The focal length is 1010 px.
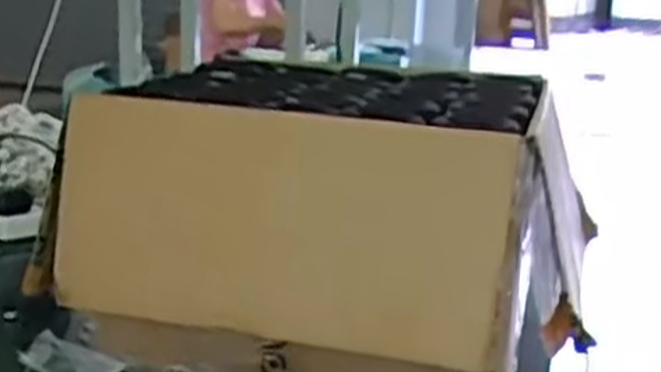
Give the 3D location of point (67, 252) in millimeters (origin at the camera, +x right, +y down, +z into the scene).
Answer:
(-213, 54, 811)

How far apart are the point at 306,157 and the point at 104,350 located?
0.920ft

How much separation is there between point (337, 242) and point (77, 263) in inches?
8.58

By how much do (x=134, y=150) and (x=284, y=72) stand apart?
33.6 centimetres

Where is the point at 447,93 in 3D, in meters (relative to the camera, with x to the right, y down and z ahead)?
(0.112, -0.089, 0.971)

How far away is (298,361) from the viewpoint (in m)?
0.839

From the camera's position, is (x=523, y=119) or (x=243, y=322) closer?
(x=243, y=322)

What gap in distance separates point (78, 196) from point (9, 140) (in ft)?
2.137

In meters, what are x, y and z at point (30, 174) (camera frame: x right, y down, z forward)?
(-0.410, -0.016, 1.370)

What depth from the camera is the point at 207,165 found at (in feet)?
2.483

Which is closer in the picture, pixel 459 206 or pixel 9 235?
pixel 459 206

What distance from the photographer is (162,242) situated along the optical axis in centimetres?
78.6

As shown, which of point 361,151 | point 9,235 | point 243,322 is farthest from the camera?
point 9,235

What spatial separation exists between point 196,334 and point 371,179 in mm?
228

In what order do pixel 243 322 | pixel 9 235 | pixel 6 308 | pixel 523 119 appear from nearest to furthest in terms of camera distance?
pixel 243 322 < pixel 523 119 < pixel 6 308 < pixel 9 235

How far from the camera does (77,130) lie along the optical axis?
816mm

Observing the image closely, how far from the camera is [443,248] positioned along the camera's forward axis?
0.784 metres

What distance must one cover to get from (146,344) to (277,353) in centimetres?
11.8

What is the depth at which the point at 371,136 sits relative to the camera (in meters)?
0.745

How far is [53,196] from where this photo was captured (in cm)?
85.3

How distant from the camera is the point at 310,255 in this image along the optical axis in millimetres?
765

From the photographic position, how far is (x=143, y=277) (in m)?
0.806

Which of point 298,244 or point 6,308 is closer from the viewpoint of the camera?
point 298,244
